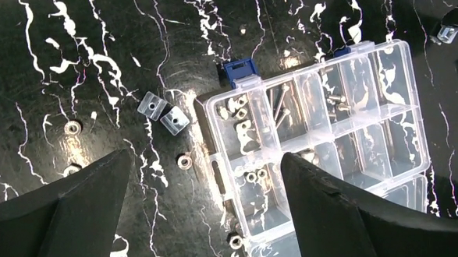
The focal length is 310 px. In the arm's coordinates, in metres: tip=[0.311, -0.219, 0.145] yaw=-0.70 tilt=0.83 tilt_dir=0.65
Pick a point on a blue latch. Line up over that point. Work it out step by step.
Blue latch: pixel (238, 69)
Spot straight below the gripper: (173, 132)
Error right in the picture ≈ 0.055 m
Error up in the picture ≈ 0.056 m
Picture right, in the arm's axes = (cos(yaw), sin(yaw)) = (cos(-0.70), sin(-0.70)) = (0.765, -0.644)
Picture up, in the arm's axes = (-sin(yaw), cos(yaw)) = (0.644, 0.765)
Move = error right × picture right + error up × picture up = 0.055 × (0.765, -0.644) + 0.056 × (0.644, 0.765) = (0.078, 0.007) m
New position = tip + move = (0.311, -0.219) + (0.078, 0.007) = (0.389, -0.212) m
Length of the move = √(0.078² + 0.007²) = 0.078 m
Lined up already (within 0.02 m)? 0.078 ≥ 0.02, so no
